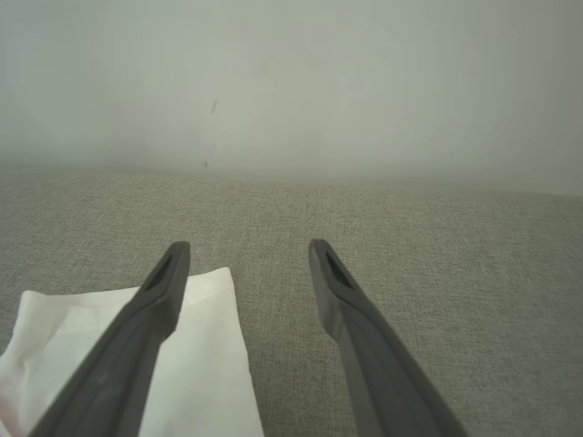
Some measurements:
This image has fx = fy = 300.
Depth-wise, which is further back, the spot at <294, 196> or the spot at <455, 164>?
Answer: the spot at <455, 164>
Tell me how far into the scene the spot at <459, 110> sits, measured from the camera.
Answer: 35.5 cm
If I'm looking through this camera, how far away is the spot at <238, 55>?
Answer: 31.0 cm
I'd like the distance from the camera to the spot at <103, 287>.
Answer: 16.9 cm
Is the spot at <473, 146> at less than 27 cm from the camera?
Answer: no
How far away from the viewer does the spot at <426, 127> sit?
Answer: 37.1 cm
Estimate how far the spot at <426, 127> lies from the spot at <459, 110> in the physical scene.
Answer: 3.7 cm
